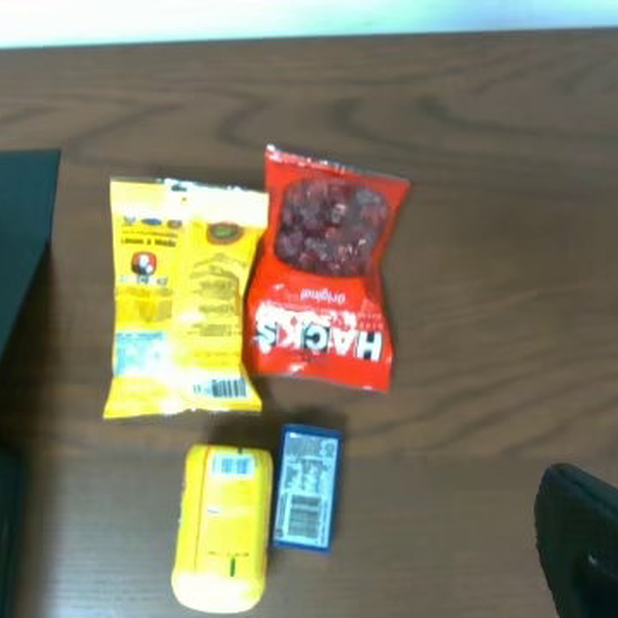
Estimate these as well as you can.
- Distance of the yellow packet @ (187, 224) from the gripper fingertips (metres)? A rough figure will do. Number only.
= 0.33
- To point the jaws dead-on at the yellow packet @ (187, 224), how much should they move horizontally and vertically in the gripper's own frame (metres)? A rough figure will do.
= left 0.05, down 0.04
